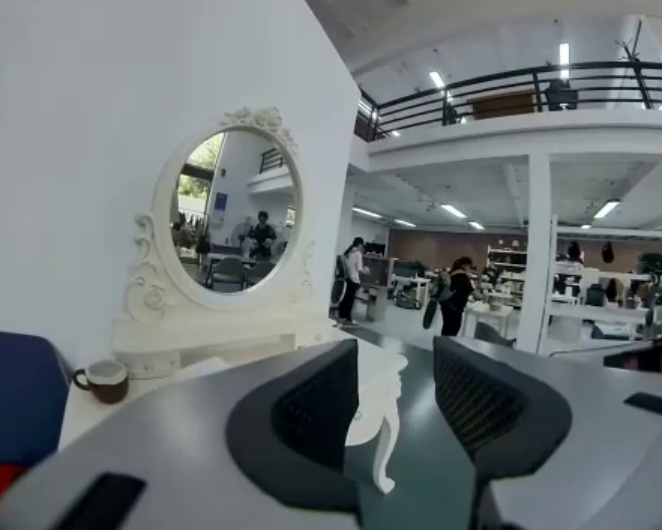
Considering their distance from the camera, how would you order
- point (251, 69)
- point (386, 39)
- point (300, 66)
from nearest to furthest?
point (251, 69) → point (300, 66) → point (386, 39)

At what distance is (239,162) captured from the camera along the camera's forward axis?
0.735m

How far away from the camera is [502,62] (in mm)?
2614

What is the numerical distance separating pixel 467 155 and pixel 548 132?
927 millimetres

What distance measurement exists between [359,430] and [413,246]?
4.837 meters

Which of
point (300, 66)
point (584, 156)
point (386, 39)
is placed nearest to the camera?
point (300, 66)

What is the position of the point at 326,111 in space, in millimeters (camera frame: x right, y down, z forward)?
(-51, -671, 883)

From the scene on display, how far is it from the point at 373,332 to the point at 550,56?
6.276m

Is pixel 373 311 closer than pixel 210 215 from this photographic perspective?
No

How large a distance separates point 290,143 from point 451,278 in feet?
8.798

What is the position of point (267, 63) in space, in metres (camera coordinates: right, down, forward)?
(-0.275, -0.703, 0.648)

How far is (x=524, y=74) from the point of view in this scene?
1488mm

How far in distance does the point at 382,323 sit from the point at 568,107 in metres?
4.381

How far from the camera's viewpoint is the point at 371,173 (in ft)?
10.423

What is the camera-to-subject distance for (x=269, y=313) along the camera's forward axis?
86.9cm

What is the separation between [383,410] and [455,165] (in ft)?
8.843

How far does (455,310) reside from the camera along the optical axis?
2.750 metres

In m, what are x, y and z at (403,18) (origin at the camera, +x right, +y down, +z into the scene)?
(0.975, -4.352, 2.485)

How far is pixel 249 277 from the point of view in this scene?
0.836 m

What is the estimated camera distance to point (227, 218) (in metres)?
0.755

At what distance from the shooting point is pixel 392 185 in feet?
12.202

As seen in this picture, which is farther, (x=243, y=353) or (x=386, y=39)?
(x=386, y=39)

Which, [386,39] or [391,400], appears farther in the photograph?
[386,39]
